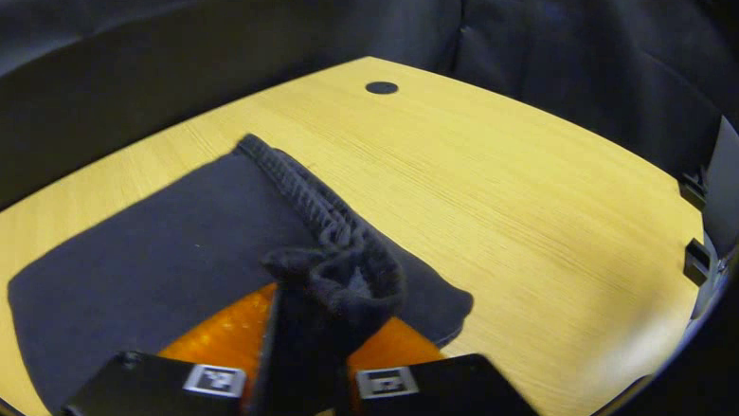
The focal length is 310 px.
[request] Would you say the spot at pixel (82, 12) lies more than 7 centimeters from where the camera is?
[reply] Yep
[request] What margin of depth does the spot at pixel (341, 92) have over the wooden table near (527, 199), in centimetres?
[reply] 13.4 centimeters
[request] How far away from the viewer does the spot at pixel (133, 159) sit, in centimetres?
[reply] 27.9 centimeters
[request] Which one's further back, the spot at pixel (513, 303) or the spot at pixel (255, 122)?
[reply] The spot at pixel (255, 122)
[request] From the camera's point of view, is the spot at pixel (459, 307) or the spot at pixel (285, 75) farther away?
[reply] The spot at pixel (285, 75)
